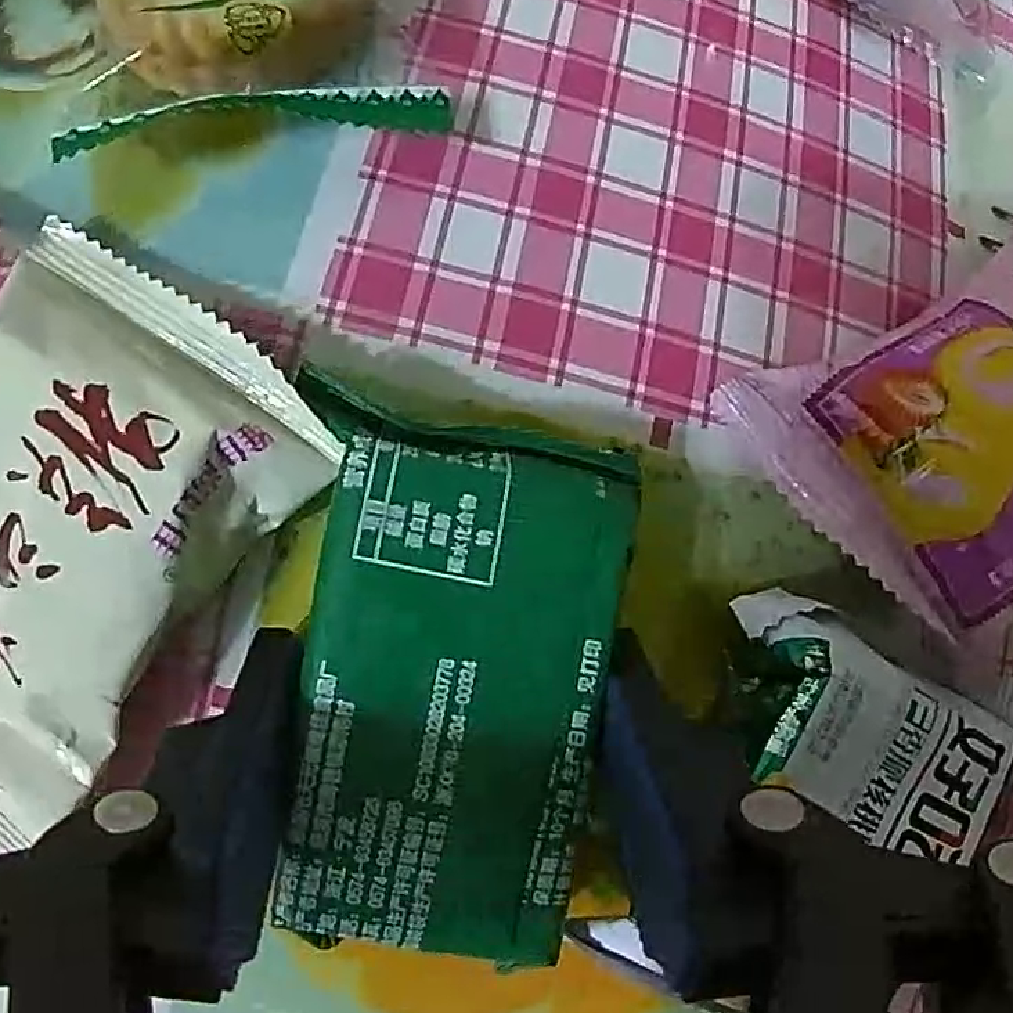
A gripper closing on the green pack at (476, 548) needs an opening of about 4 centimetres.
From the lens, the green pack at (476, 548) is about 11 centimetres away.
